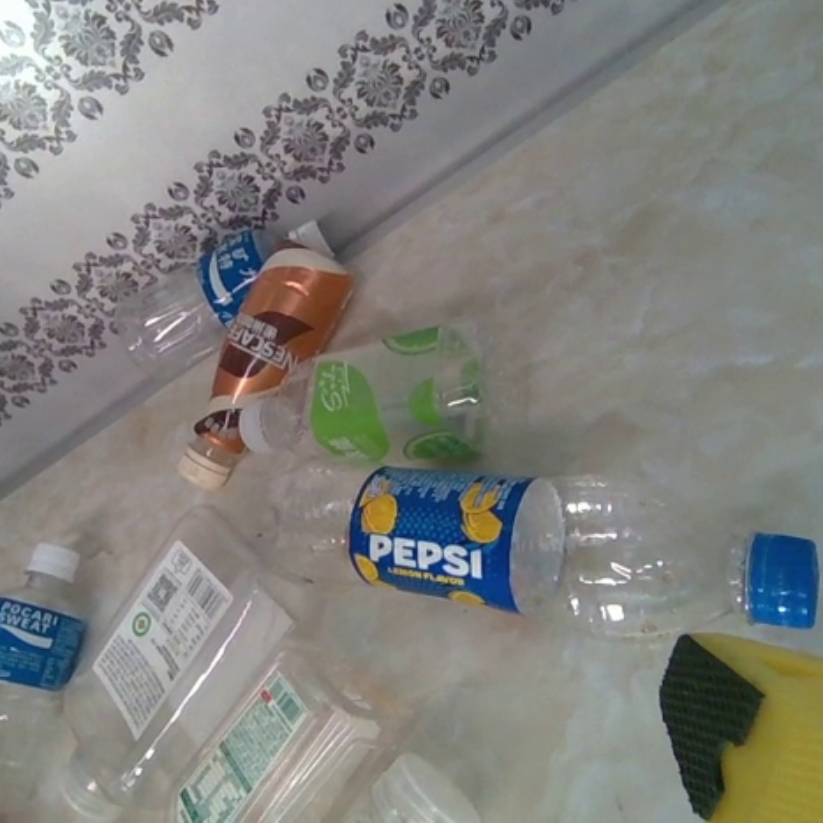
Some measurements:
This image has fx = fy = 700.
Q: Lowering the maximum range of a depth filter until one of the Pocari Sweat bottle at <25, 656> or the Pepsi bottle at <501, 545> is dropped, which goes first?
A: The Pocari Sweat bottle
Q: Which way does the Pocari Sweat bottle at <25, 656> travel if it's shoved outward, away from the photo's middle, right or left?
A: Left
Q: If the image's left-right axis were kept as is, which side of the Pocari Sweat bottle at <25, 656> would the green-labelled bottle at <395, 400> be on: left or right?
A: Right
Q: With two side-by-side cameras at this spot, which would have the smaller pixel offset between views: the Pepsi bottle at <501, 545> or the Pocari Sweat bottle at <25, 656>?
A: The Pocari Sweat bottle
